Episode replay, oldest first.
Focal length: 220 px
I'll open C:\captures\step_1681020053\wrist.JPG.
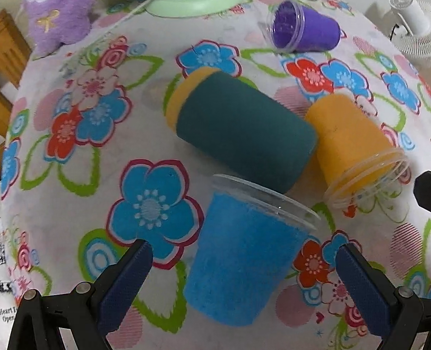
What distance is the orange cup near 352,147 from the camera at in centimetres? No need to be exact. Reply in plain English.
From where the picture was taken, the orange cup near 352,147 is about 13cm away.
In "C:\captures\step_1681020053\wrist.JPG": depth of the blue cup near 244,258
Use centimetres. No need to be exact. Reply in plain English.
Relative to the camera, the blue cup near 244,258 sits at a depth of 11cm.
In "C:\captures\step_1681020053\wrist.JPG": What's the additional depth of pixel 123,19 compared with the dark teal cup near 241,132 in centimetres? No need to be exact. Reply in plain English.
Seen from the camera, pixel 123,19 lies further off than the dark teal cup near 241,132 by about 14cm.
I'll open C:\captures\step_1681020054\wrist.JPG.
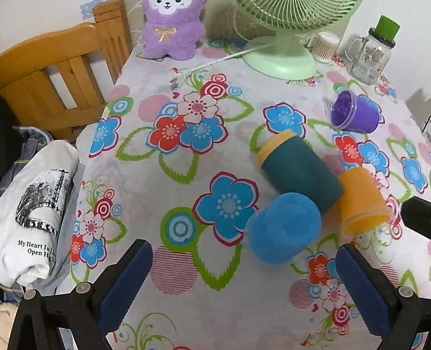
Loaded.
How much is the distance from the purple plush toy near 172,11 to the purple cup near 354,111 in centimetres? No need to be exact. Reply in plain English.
The vector from the purple plush toy near 172,11 to the purple cup near 354,111 has a length of 38cm.
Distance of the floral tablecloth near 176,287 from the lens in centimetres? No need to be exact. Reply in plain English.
From the lens, the floral tablecloth near 176,287 is about 23cm away.
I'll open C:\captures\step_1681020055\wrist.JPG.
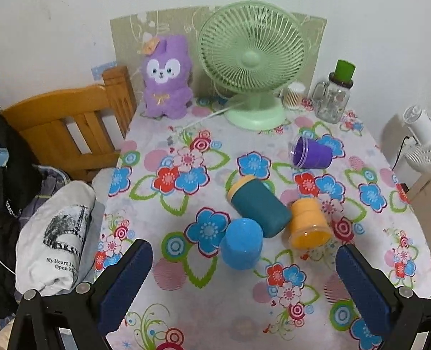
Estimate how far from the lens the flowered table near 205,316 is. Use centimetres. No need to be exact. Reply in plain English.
The image puts the flowered table near 205,316 at a depth of 30cm.
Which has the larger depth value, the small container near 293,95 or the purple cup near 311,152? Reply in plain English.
Of the small container near 293,95 and the purple cup near 311,152, the more remote from the camera is the small container.
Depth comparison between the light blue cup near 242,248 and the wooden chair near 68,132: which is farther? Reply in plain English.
Between the light blue cup near 242,248 and the wooden chair near 68,132, the more distant from the lens is the wooden chair.
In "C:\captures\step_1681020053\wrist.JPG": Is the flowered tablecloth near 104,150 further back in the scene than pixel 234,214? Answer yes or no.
Yes
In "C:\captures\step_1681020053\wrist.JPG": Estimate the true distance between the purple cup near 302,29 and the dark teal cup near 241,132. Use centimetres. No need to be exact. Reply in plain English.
The Euclidean distance from the purple cup near 302,29 to the dark teal cup near 241,132 measures 16cm.
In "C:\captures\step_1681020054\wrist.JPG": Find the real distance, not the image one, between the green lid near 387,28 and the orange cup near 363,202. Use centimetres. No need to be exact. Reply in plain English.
The real-world distance between the green lid near 387,28 and the orange cup near 363,202 is approximately 42cm.
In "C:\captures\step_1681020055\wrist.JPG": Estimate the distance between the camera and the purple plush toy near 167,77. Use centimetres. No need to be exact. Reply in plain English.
The purple plush toy near 167,77 appears at a camera distance of 52cm.
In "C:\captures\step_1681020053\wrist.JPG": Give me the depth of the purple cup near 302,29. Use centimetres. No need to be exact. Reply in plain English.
The purple cup near 302,29 is at a depth of 19cm.
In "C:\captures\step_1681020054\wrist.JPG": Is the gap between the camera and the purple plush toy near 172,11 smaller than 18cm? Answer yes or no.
No
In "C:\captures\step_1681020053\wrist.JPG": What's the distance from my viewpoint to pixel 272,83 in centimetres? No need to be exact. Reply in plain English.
Looking through the camera, pixel 272,83 is about 22cm away.
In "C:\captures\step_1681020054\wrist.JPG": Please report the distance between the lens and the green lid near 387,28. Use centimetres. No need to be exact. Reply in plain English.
The distance from the camera to the green lid near 387,28 is 29cm.
